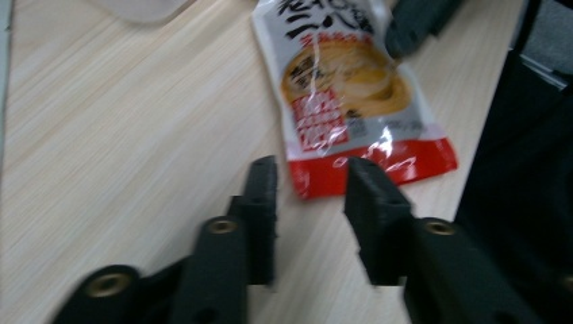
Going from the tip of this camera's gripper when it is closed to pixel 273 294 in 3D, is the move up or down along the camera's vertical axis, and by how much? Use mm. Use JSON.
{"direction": "down", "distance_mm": 50}

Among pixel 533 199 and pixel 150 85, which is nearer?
pixel 150 85

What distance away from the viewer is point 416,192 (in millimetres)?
156

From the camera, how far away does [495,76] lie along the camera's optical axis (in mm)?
201

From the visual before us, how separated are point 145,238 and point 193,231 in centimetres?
2.1

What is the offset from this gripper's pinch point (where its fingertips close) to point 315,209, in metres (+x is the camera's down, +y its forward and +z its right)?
(0.016, 0.031, 0.005)

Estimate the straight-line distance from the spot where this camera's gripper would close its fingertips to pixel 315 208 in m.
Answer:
0.035

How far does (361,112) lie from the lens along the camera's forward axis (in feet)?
0.503

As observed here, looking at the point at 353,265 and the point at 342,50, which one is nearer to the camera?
the point at 353,265

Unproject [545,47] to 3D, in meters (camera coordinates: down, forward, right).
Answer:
(-0.498, 1.268, 1.125)

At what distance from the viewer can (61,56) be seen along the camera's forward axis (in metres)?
0.159

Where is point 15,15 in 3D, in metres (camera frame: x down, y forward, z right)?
(-0.083, 0.164, -0.152)

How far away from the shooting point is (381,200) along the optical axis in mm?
75

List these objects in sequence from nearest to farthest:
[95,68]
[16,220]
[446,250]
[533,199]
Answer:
[446,250]
[16,220]
[95,68]
[533,199]

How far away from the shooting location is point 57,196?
13.0 cm

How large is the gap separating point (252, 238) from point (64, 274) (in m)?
0.095

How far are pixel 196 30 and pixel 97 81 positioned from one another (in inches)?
2.52

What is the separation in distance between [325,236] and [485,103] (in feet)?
0.467

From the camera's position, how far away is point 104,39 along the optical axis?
0.547ft

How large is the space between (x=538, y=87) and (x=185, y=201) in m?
0.355

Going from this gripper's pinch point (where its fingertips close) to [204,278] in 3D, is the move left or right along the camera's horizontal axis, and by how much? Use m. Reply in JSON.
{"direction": "left", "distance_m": 0.025}

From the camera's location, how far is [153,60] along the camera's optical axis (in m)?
0.166

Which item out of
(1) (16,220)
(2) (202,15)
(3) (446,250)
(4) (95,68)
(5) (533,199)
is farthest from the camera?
(5) (533,199)

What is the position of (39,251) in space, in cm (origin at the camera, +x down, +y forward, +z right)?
(3.7, 12.0, -10.2)

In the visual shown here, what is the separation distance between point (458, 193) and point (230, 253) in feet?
0.471

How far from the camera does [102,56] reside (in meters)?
0.162

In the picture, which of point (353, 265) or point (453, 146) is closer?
point (353, 265)
